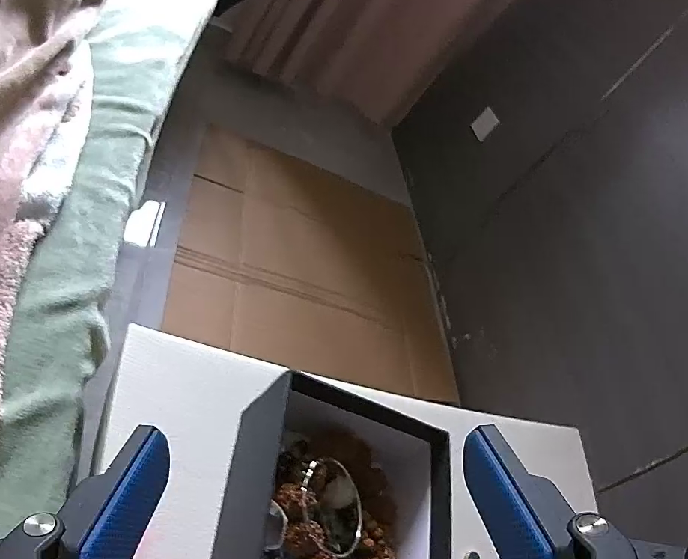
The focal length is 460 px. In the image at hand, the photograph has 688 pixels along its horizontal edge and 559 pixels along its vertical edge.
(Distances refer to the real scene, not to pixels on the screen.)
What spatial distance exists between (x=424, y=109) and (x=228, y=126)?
727 mm

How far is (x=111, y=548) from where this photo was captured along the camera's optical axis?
0.07 metres

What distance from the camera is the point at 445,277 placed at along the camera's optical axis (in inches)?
48.56

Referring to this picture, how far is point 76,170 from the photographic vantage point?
0.29 metres

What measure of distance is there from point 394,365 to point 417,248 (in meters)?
0.45

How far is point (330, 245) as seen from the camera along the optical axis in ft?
3.69

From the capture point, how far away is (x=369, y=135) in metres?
1.61

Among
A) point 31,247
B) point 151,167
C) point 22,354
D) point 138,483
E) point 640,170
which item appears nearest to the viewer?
point 138,483

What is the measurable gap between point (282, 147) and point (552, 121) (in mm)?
740

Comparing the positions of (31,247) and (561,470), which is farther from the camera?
(561,470)

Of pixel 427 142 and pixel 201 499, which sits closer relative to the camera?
pixel 201 499

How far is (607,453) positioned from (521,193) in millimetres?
644

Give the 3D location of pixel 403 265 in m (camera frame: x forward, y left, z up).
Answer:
(1.241, -0.160, 0.039)

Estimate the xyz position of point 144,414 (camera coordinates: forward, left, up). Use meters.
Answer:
(0.213, 0.102, -0.068)

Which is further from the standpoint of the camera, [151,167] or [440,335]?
[440,335]

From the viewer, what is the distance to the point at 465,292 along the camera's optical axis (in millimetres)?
1151

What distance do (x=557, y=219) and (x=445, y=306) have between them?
384mm

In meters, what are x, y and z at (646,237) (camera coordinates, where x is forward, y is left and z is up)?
(0.748, -0.583, 0.088)

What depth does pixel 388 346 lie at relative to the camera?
1018 millimetres

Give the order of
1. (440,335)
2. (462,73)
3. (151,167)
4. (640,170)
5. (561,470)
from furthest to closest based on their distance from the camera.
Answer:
(462,73), (440,335), (151,167), (640,170), (561,470)

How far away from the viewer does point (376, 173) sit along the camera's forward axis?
1.47 meters

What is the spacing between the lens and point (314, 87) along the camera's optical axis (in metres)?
1.48

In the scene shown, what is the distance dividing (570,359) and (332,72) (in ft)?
3.77
